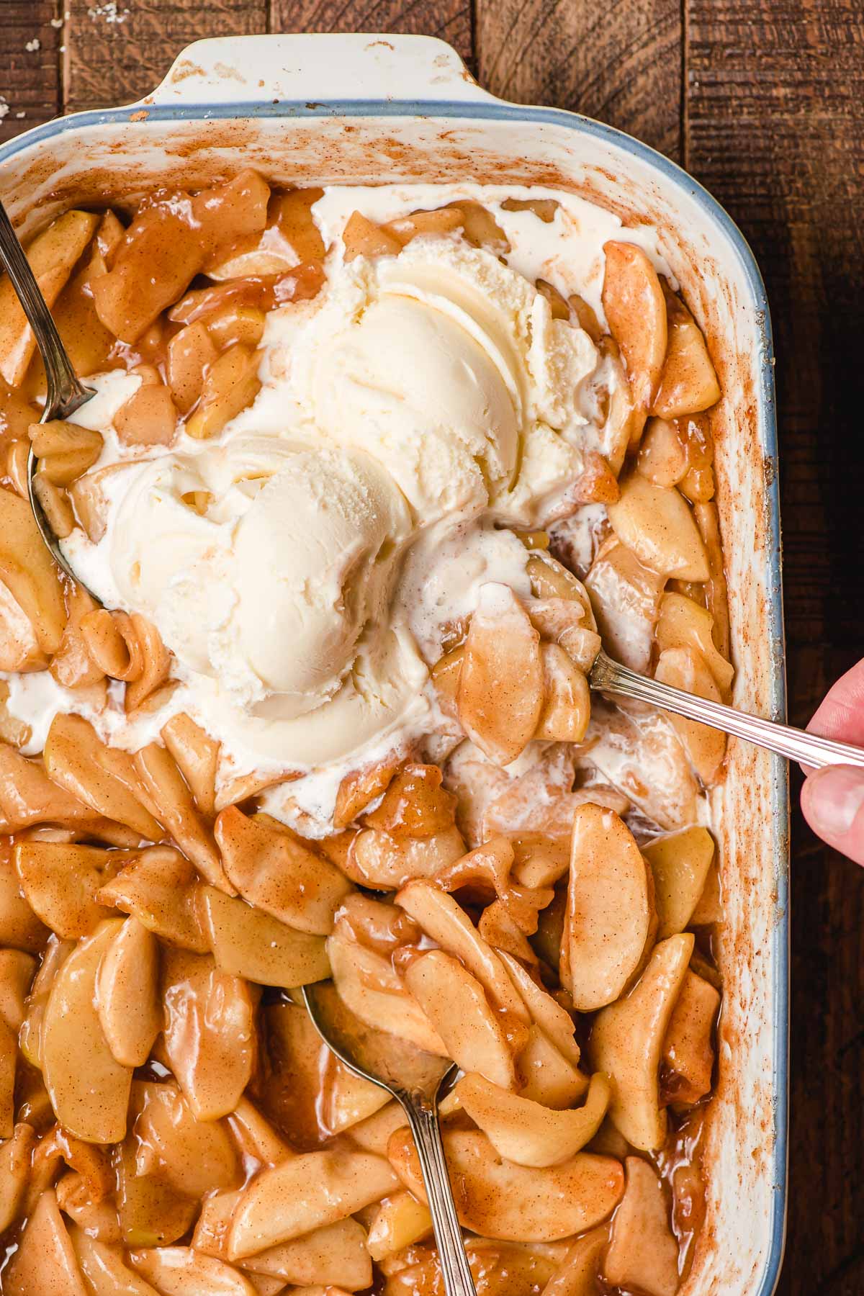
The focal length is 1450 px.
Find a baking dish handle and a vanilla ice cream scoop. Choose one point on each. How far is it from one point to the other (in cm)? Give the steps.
Baking dish handle: at (316, 71), depth ≈ 35.9 cm
Vanilla ice cream scoop: at (262, 561), depth ≈ 34.7 cm
Offset across the image ≈ 12.2 cm
Depth offset = 35.9 - 34.7 = 1.2 cm
Total distance = sqrt(offset across the image^2 + depth offset^2) = sqrt(12.2^2 + 1.2^2) = 12.3 cm
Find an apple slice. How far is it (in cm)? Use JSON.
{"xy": [517, 1189], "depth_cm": 35.8}
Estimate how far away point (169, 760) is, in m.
0.377
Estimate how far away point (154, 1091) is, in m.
0.374
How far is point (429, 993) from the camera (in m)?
0.361
